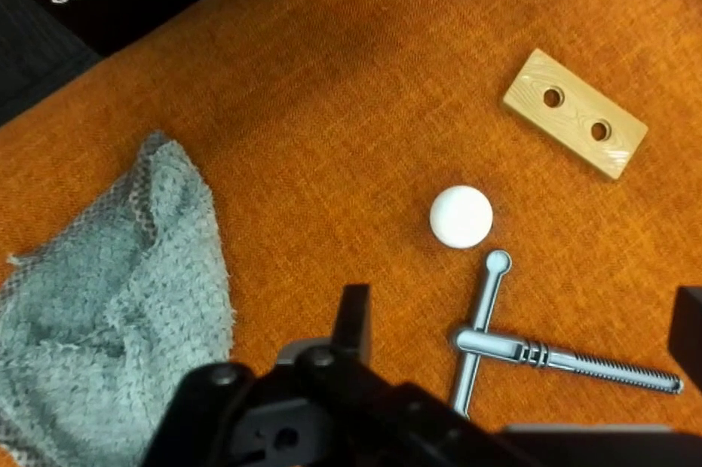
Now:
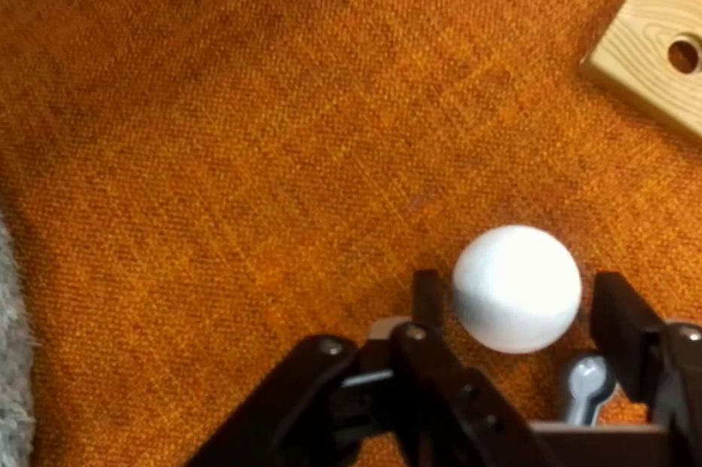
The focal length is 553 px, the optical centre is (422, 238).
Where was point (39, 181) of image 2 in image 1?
[214, 159]
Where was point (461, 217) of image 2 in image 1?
[435, 181]
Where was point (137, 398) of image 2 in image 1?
[270, 271]
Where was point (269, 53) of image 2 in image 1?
[333, 91]
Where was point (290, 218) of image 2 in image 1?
[346, 181]
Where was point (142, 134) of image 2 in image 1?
[267, 135]
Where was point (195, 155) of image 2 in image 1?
[296, 147]
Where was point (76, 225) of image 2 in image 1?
[234, 183]
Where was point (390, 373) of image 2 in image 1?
on the gripper
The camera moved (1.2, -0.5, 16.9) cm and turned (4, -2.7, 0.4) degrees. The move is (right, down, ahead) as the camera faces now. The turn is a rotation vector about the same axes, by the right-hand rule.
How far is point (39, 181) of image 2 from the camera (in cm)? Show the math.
In image 1: (214, 159)
Lens distortion: small
With the camera's turn undone = (214, 159) rotated by (-4, 2.7, -0.4) degrees = (244, 200)
Shift in x = 244 - 39 = 205 px
Pixels from centre = 244 - 422 = -178 px
Depth = (focal length * move right - pixels from centre * move ahead) / shift = (553 * 1.2 - (-178) * 16.9) / 205 = (663.6 - (-3008.2)) / 205 = 3671.8 / 205 = 17.9 cm
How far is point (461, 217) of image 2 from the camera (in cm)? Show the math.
In image 1: (435, 181)
Lens distortion: small
With the camera's turn undone = (435, 181) rotated by (-4, 2.7, -0.4) degrees = (461, 220)
Shift in y = 220 - 217 = 3 px, too small to triangulate
Depth by eye ≈ 18.6 cm
